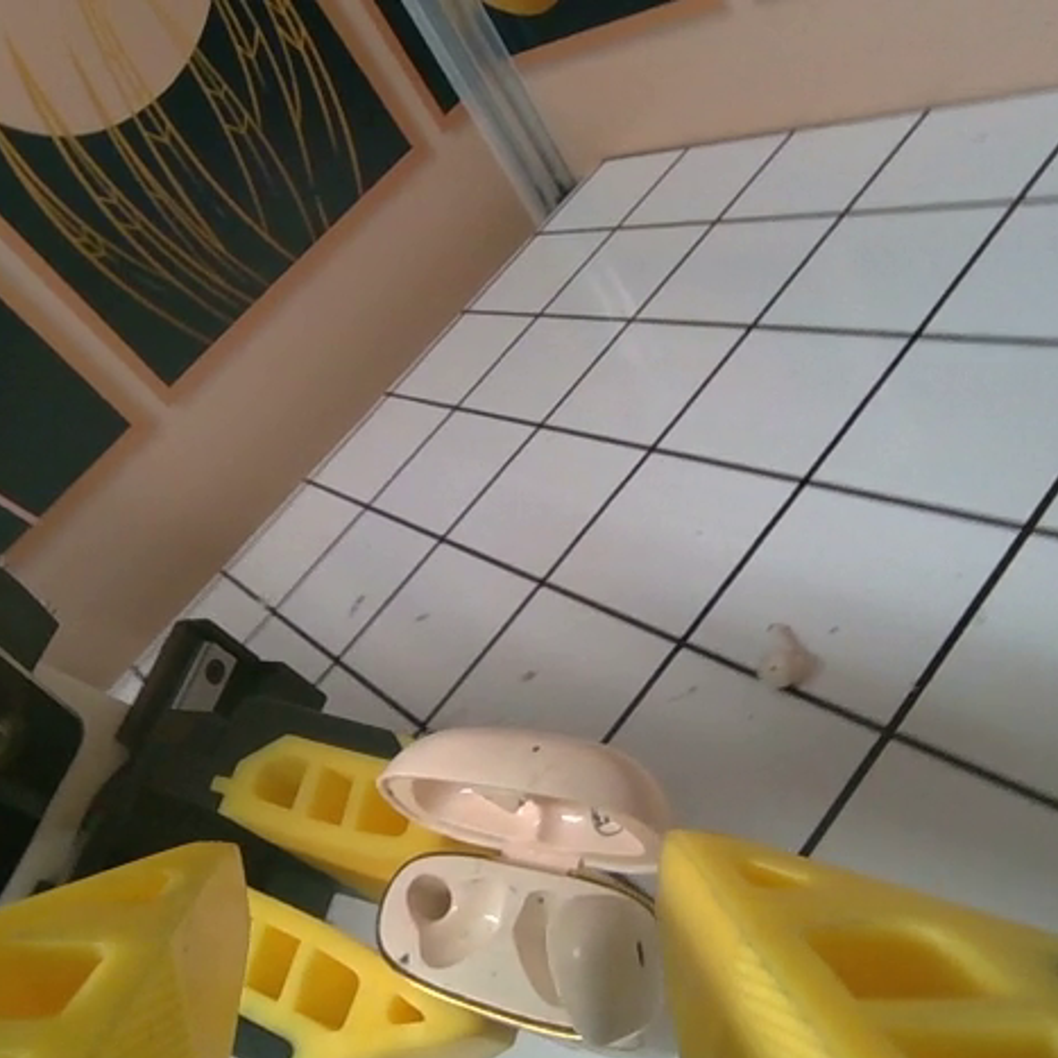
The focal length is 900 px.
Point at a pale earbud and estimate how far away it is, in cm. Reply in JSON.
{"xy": [606, 963], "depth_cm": 12.9}
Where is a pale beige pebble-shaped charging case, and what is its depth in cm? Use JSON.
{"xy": [531, 939], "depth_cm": 13.8}
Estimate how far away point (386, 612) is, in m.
0.549
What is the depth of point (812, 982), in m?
0.061
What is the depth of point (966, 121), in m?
0.530
